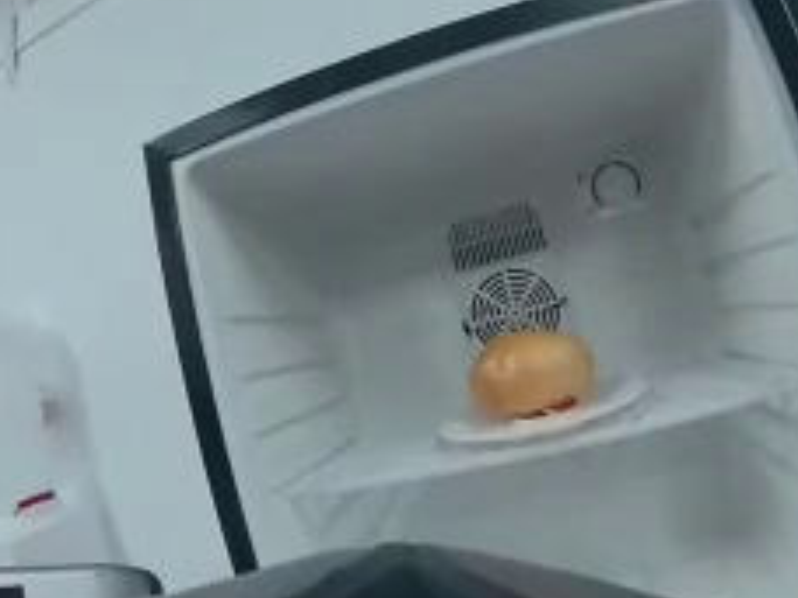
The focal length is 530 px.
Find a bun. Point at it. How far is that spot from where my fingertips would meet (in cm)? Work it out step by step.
Where the fingertips would meet: pixel (383, 532), depth ≈ 10.7 cm
Bun: pixel (533, 372), depth ≈ 36.2 cm
Forward = object depth - fingertip depth = 36.2 - 10.7 = 25.5 cm
Right of the fingertips ≈ 8.9 cm
Down from the fingertips ≈ 0.9 cm
Straight-line distance = √(forward² + right² + down²) = √(25.5² + 8.9² + 0.9²) = 27.0 cm
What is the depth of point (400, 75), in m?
0.301
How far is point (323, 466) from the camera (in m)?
0.408
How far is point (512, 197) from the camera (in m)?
0.491
